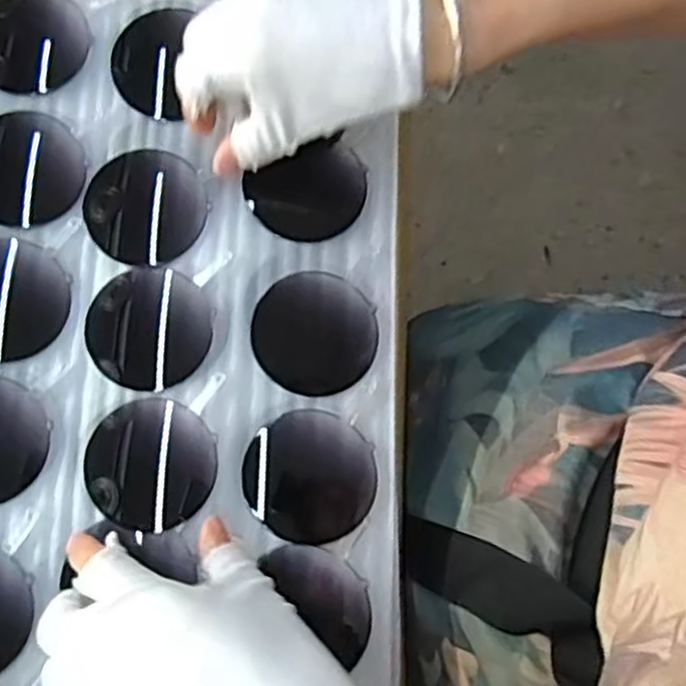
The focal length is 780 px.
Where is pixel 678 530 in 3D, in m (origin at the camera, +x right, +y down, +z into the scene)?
(0.086, 0.050, 0.226)

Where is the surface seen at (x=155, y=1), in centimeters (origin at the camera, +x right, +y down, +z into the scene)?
(-10.6, -19.0, 42.4)

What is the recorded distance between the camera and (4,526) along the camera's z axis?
13.77 inches

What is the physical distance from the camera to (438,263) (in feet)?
4.622

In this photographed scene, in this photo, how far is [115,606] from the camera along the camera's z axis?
0.968ft

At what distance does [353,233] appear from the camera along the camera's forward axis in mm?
418

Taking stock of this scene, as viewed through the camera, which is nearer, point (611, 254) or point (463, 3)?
point (463, 3)

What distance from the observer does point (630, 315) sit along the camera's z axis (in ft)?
1.386

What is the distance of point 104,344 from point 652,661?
14.38 inches

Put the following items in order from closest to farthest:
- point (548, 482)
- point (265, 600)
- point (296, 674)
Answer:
point (296, 674) < point (265, 600) < point (548, 482)

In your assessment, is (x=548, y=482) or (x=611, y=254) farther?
(x=611, y=254)

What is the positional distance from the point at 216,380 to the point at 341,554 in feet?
0.341

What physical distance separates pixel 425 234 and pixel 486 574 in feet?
3.628

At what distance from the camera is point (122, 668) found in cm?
28.8

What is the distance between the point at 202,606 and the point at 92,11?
0.322 m

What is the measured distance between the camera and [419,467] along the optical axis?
0.486m

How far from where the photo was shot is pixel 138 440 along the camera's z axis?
0.464 m

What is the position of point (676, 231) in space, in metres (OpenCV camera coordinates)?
(0.554, -0.189, 1.473)

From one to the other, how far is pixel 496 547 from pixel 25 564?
217 mm

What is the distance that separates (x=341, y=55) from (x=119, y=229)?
0.217m

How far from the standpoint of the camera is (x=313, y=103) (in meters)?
0.356

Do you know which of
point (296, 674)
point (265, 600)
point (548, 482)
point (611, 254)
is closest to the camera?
point (296, 674)
